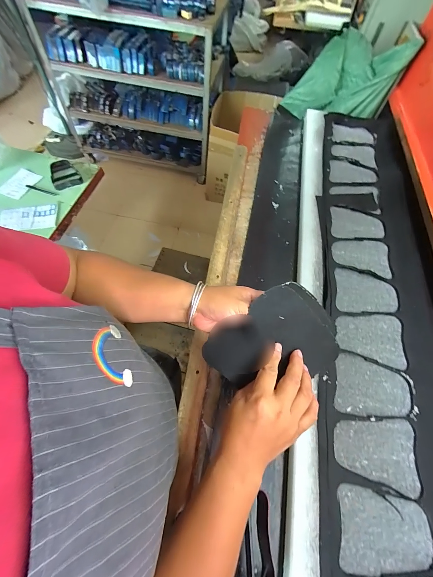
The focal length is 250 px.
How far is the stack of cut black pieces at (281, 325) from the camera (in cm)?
35.1
